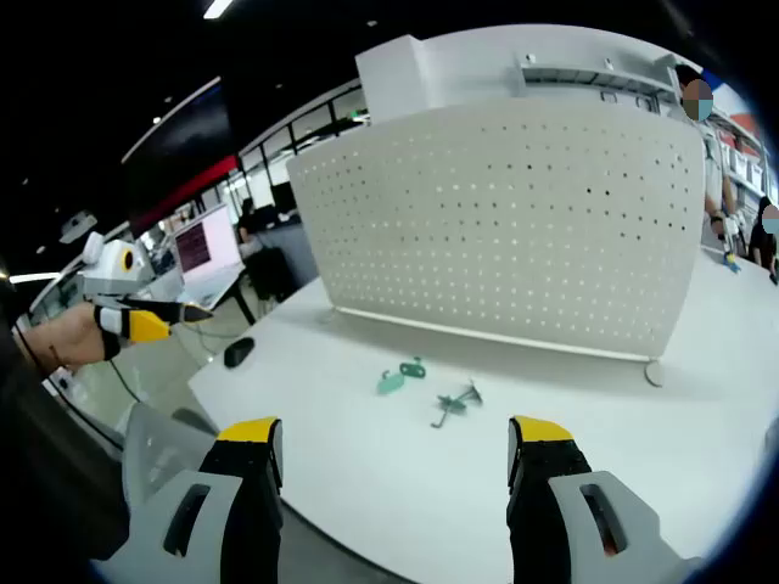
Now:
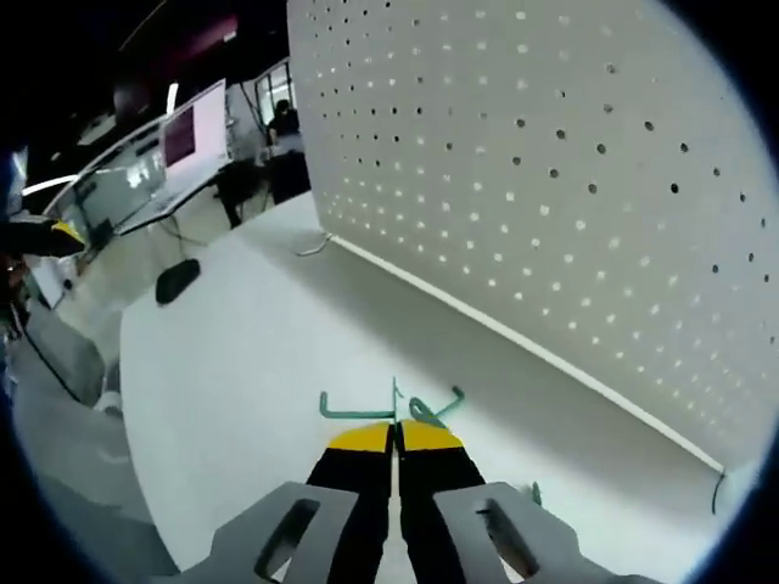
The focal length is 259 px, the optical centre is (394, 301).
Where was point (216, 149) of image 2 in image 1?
[231, 257]
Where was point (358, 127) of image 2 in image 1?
[349, 247]
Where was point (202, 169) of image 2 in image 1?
[223, 274]
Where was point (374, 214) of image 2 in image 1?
[365, 290]
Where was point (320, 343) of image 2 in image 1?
[354, 358]
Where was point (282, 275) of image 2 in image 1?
[318, 335]
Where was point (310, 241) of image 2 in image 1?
[327, 314]
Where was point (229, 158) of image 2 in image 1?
[242, 265]
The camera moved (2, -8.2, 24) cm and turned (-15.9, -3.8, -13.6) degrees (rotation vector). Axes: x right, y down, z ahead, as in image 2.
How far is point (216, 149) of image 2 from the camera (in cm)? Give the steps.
Match in image 1: (231, 257)
Lens distortion: too large to triangulate
Depth ≈ 46.4 cm
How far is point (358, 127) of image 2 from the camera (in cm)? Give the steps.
Match in image 1: (349, 247)
Lens distortion: too large to triangulate
Depth ≈ 20.2 cm
